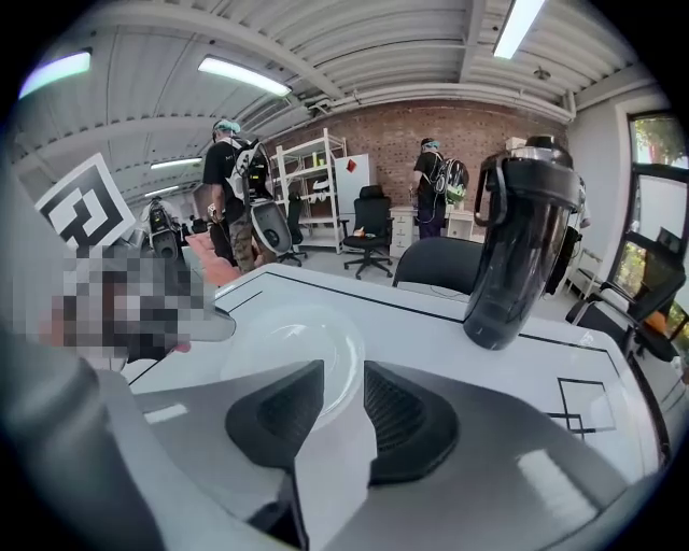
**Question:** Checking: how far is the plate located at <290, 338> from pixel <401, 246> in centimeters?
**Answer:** Around 236 centimeters

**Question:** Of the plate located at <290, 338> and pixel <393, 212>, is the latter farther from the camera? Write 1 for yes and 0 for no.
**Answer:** 1

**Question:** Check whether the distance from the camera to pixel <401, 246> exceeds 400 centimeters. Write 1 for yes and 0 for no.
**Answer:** 0

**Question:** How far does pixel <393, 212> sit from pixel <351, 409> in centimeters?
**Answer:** Around 237 centimeters

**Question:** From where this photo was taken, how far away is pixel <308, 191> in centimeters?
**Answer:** Around 289 centimeters

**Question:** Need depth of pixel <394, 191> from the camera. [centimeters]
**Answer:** Around 240 centimeters

